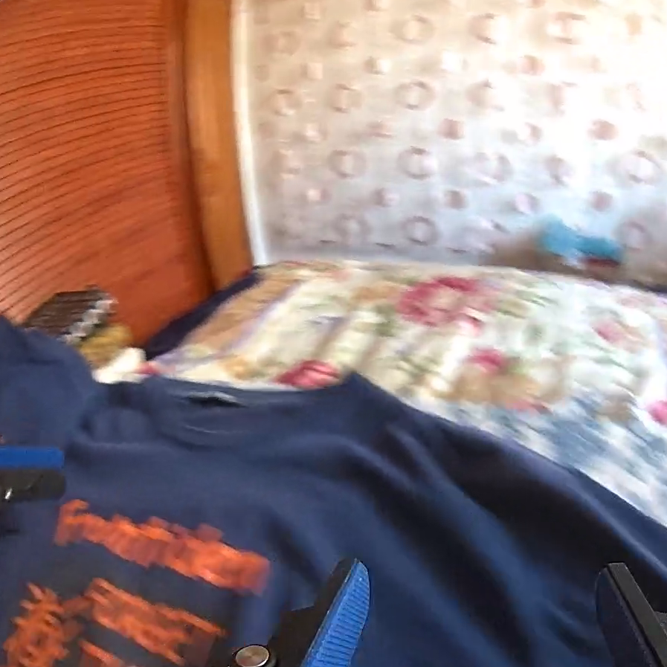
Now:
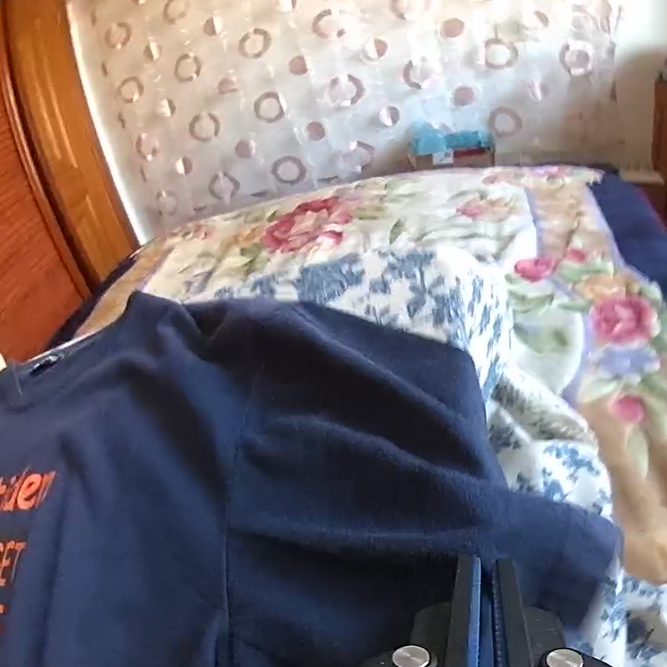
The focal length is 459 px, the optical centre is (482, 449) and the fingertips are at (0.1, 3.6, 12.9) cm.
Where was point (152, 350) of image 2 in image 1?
[388, 456]
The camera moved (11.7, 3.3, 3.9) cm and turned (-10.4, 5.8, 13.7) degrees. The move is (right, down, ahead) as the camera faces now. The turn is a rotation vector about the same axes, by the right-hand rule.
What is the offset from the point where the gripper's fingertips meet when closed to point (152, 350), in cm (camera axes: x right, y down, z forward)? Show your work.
Match in image 1: (388, 456)
Lens distortion: too large to triangulate
Depth ≈ 21.7 cm
Right of the camera ≈ -19.7 cm
Down from the camera ≈ -5.9 cm
Offset = (right, down, depth) - fingertips = (-19.7, -5.9, 21.7) - (0.1, 3.6, 12.9) = (-19.8, -9.5, 8.8) cm
Would the fingertips close on that exact spot? no
